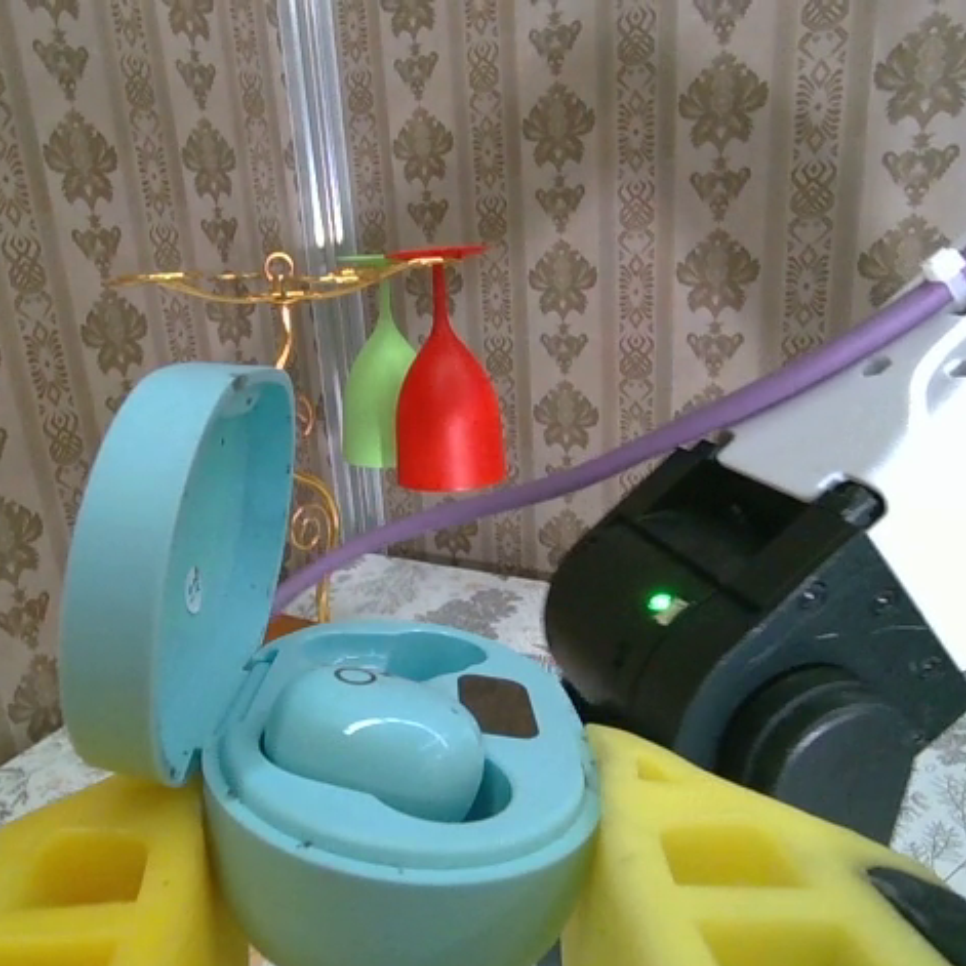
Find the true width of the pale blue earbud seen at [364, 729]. 1.1 cm
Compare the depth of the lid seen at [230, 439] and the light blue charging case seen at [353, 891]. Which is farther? the lid
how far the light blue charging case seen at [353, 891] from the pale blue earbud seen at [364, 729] 1.4 cm
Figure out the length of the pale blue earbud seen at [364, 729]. 2.1 cm
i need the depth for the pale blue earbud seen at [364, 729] 7.2 cm
